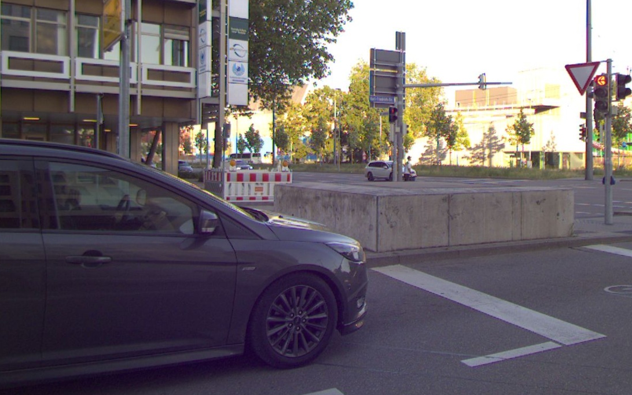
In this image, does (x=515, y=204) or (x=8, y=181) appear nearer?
(x=8, y=181)

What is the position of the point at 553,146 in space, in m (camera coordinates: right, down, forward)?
(32.51, -6.73, 75.51)

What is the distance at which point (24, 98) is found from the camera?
22814 millimetres

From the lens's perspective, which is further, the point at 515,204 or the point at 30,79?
the point at 30,79

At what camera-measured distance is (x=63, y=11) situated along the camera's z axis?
2335cm

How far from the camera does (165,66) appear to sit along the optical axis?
2543 cm

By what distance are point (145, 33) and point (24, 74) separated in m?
7.07

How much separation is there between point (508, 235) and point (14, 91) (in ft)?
67.8

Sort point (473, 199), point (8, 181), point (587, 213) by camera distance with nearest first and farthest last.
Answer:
point (8, 181) < point (473, 199) < point (587, 213)

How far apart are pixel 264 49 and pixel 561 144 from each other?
55.9m

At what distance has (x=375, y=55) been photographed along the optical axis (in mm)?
27297

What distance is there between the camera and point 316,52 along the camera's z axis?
3915 cm

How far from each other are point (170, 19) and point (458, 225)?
20720 mm

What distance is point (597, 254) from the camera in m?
7.93

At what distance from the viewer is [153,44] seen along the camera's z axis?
3106 centimetres

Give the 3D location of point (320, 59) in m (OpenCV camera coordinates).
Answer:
(0.35, -8.01, 33.97)

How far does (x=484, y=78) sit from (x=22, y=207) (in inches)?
1187

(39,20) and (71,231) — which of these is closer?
(71,231)

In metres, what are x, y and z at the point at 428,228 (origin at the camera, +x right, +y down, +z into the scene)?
(1.60, 0.42, 8.04)

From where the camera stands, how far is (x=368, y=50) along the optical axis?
1068 inches

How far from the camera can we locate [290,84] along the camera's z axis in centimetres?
4860

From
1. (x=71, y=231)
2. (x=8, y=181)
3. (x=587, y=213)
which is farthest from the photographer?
(x=587, y=213)

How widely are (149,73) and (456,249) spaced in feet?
66.7
